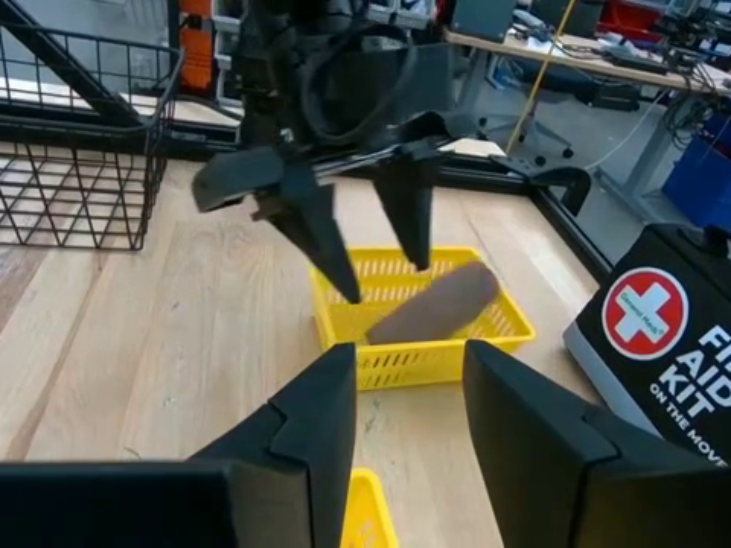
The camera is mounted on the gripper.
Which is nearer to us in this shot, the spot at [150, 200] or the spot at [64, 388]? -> The spot at [64, 388].
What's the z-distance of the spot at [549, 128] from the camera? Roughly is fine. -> 3419 mm.
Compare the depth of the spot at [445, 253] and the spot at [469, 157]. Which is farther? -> The spot at [469, 157].
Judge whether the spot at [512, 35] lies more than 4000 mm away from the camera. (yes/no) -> No.
